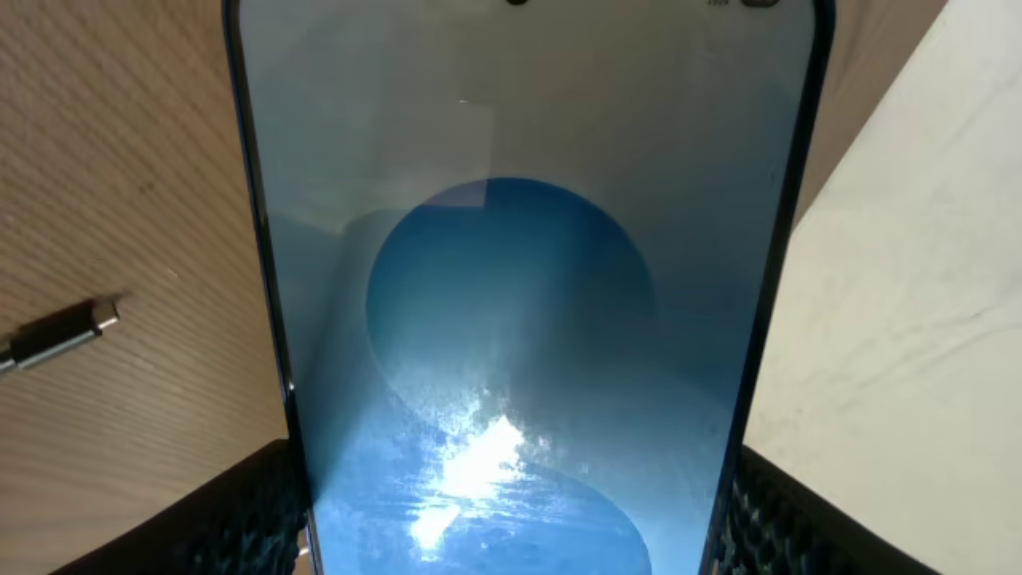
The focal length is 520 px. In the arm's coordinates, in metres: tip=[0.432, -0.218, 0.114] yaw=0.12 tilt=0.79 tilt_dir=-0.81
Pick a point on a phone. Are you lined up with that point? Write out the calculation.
Phone: at (527, 157)
Going straight down, the gripper lands at: (509, 471)
Gap right in the image ≈ 0.017 m
Gap up in the image ≈ 0.049 m
Image right, in the arm's axes = (cos(yaw), sin(yaw)) = (cos(0.12), sin(0.12)) = (0.993, 0.120)
Image up, in the arm's axes = (-sin(yaw), cos(yaw)) = (-0.120, 0.993)
Move = gap right · image right + gap up · image up = 0.017 · (0.993, 0.120) + 0.049 · (-0.120, 0.993) = (0.011, 0.051) m
Goal = tip + move = (0.432, -0.218) + (0.011, 0.051) = (0.443, -0.167) m
Distance to move = √(0.011² + 0.051²) = 0.052 m
Lined up (within 0.02 m)? 0.052 ≥ 0.02, so no
